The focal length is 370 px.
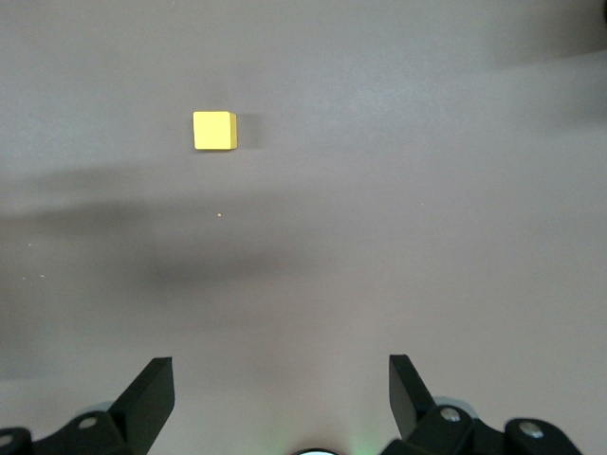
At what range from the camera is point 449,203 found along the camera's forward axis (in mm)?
561

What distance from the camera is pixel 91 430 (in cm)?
10.0

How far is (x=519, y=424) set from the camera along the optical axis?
9.9 cm

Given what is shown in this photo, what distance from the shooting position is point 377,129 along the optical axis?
53.8 centimetres

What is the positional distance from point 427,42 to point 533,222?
316mm

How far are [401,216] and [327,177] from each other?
0.425 ft

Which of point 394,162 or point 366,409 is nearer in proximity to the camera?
point 394,162

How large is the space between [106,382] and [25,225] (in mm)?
301

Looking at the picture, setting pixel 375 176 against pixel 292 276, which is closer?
pixel 375 176

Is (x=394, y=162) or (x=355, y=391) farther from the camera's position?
(x=355, y=391)

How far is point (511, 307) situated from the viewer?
0.599 metres

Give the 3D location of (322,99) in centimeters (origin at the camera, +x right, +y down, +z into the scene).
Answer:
(2.5, -18.8, 52.9)

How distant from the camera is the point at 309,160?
0.550 metres

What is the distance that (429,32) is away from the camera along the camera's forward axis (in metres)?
0.507

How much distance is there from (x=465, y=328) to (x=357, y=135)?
0.365 meters

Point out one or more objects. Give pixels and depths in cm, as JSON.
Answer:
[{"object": "yellow block", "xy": [215, 129], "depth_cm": 48.9}]

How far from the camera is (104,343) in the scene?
2.057 feet

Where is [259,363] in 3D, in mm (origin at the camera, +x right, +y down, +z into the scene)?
(-80, 232, 631)
